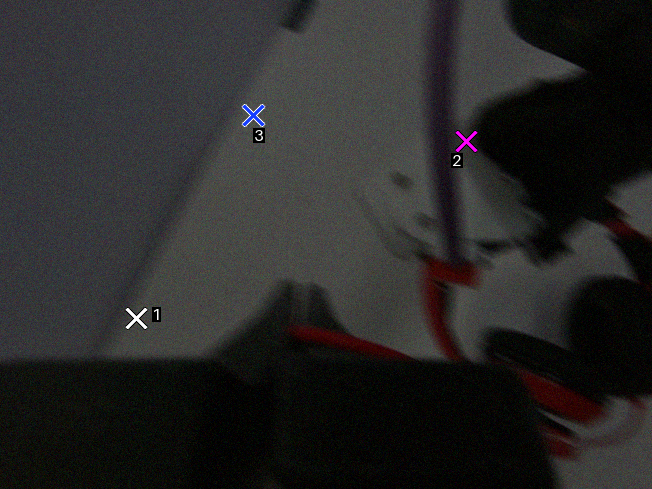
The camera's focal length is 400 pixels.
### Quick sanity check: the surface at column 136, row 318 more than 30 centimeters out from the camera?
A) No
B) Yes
B) Yes

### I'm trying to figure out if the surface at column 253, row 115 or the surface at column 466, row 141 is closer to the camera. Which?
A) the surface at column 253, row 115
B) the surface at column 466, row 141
B) the surface at column 466, row 141

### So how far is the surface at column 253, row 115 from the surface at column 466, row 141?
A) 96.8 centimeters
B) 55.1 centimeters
B) 55.1 centimeters

